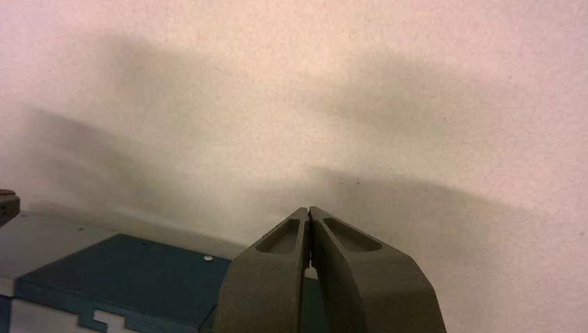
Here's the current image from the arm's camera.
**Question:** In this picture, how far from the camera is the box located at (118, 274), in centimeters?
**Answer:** Around 17 centimeters.

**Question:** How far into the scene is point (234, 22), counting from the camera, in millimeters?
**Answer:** Around 205 millimeters.

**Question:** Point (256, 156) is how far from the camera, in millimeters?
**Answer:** Around 210 millimeters.

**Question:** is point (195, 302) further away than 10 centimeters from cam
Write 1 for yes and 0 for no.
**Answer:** 1

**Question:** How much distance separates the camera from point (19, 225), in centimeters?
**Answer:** Around 21 centimeters.

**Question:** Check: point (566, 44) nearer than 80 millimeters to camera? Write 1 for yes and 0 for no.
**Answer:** 0

